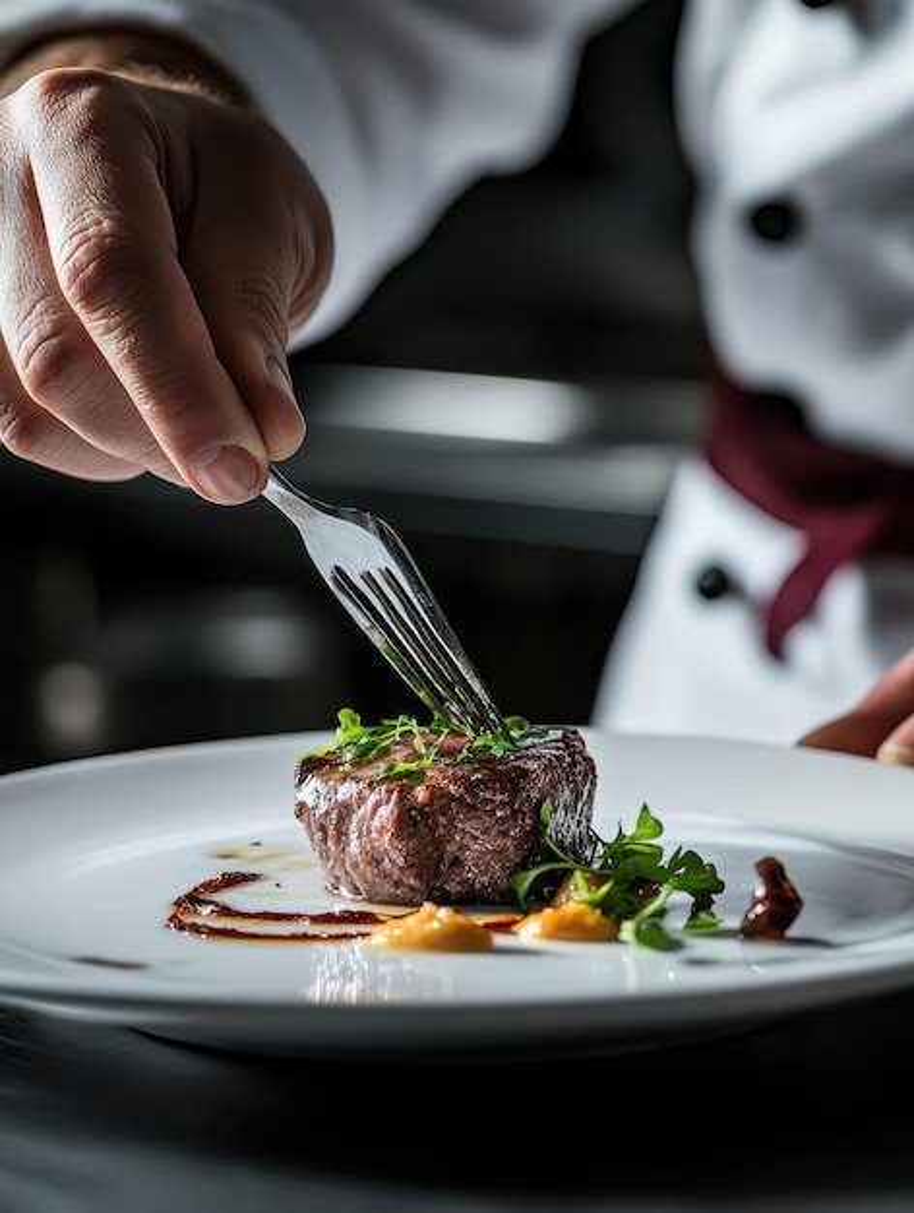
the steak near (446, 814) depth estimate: 0.614 meters
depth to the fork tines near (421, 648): 0.637 meters
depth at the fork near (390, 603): 0.634 meters
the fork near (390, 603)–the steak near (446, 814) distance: 0.051 meters
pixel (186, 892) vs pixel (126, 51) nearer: pixel (186, 892)
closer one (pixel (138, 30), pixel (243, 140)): pixel (243, 140)
